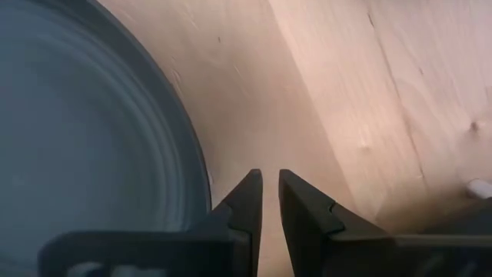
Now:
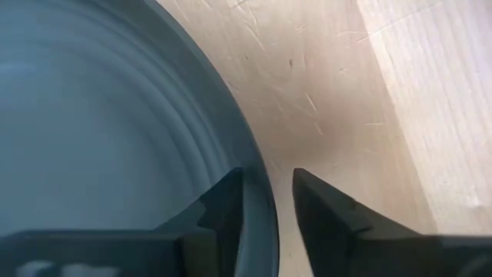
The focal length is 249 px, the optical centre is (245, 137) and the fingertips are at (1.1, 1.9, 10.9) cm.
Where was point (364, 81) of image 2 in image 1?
[276, 53]
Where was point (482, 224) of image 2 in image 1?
[369, 160]
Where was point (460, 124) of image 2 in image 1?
[347, 84]
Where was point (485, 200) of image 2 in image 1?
[369, 142]
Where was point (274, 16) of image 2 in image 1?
[204, 4]
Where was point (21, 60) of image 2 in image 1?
out of view
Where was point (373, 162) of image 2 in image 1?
[287, 117]
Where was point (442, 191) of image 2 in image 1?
[340, 137]
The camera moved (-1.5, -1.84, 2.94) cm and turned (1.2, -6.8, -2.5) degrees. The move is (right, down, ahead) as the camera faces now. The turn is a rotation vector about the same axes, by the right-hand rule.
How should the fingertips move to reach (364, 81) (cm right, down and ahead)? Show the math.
Match in image 1: (276, 53)
Lens distortion: small
Corrected for the turn = (276, 53) rotated by (-1.2, 6.8, 2.5) degrees = (310, 59)
Shift in x = 310 - 364 = -54 px
Pixels from centre = 310 - 245 = 65 px
Depth = (focal length × move right - pixels from centre × move ahead) / shift = (249 × (-1.5) - 65 × 2.94) / (-54) = (-373.5 - 191.1) / (-54) = -564.6 / (-54) = 10.5 cm
Right of the camera = (x - centre x) × depth / focal length = (364 - 245) × 10.5 / 249 = 5.0 cm
Down from the camera = (y - centre y) × depth / focal length = (81 - 137) × 10.5 / 249 = -2.4 cm
Offset = (right, down, depth) - fingertips = (5.0, -2.4, 10.5) - (1.1, 1.9, 10.9) = (3.9, -4.3, -0.4) cm
Would the fingertips close on that exact spot? no
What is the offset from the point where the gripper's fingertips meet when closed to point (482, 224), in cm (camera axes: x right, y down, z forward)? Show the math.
Match in image 1: (369, 160)
Lens distortion: small
Corrected for the turn = (369, 160) rotated by (-1.2, 6.8, 2.5) degrees = (407, 174)
Shift in x = 407 - 482 = -75 px
Pixels from centre = 407 - 245 = 162 px
Depth = (focal length × move right - pixels from centre × move ahead) / shift = (249 × (-1.5) - 162 × 2.94) / (-75) = (-373.5 - 476.28) / (-75) = -849.78 / (-75) = 11.3 cm
Right of the camera ≈ 10.9 cm
Down from the camera ≈ 4.0 cm
Offset = (right, down, depth) - fingertips = (10.9, 4.0, 11.3) - (1.1, 1.9, 10.9) = (9.8, 2.1, 0.4) cm
Would the fingertips close on that exact spot? no
